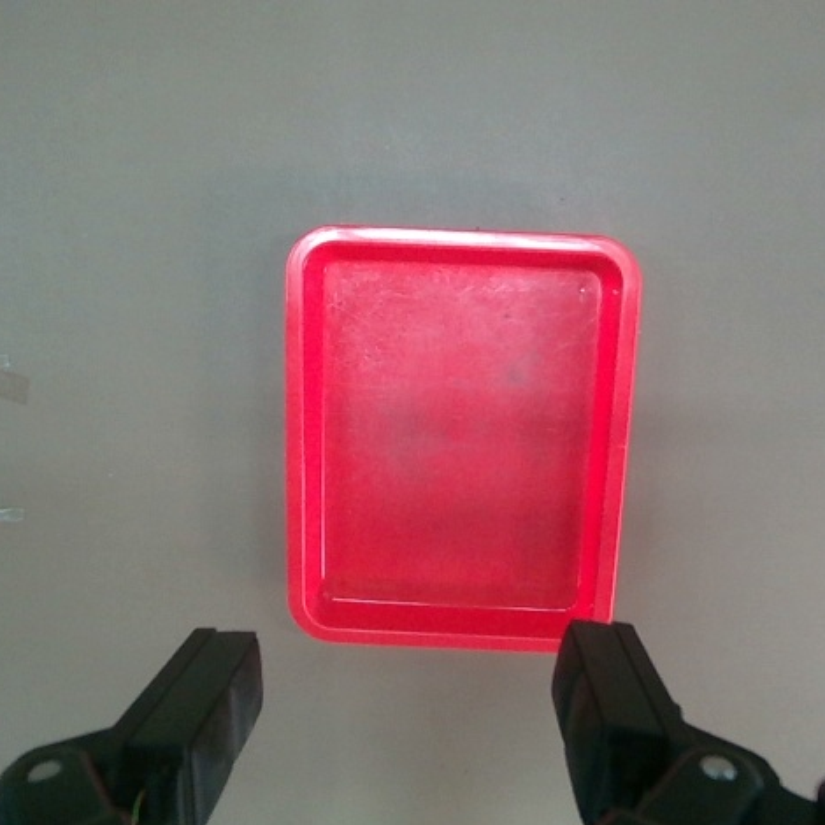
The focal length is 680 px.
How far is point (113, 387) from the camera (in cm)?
55.8
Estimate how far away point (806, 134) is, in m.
0.51
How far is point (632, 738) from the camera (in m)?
0.13
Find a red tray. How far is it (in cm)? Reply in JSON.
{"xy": [459, 360], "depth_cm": 54.4}
